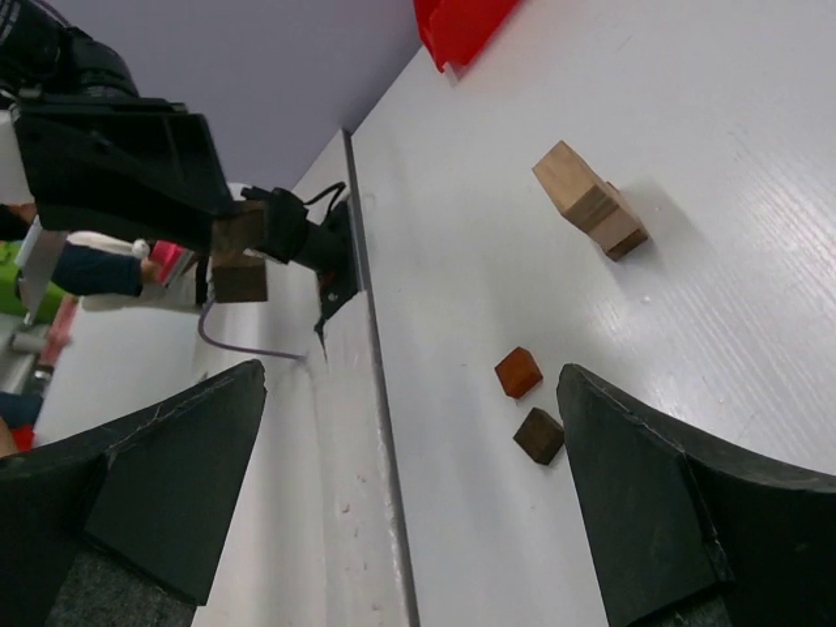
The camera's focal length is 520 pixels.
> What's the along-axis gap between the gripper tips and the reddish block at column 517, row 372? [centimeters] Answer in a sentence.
The remaining forward travel before the fingers are even with the reddish block at column 517, row 372 is 14.1 centimeters.
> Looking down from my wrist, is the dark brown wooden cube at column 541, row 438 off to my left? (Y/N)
N
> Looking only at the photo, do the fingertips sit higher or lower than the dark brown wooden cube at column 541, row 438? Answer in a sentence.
In the photo, the fingertips appear higher than the dark brown wooden cube at column 541, row 438.
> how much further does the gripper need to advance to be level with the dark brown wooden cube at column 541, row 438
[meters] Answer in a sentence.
Along where the gripper points, the separation between its tips and the dark brown wooden cube at column 541, row 438 is 0.084 meters.
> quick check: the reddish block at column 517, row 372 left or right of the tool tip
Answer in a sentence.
For alignment with the reddish block at column 517, row 372, the direction of travel is right.
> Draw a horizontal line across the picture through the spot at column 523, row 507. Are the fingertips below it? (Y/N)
N.
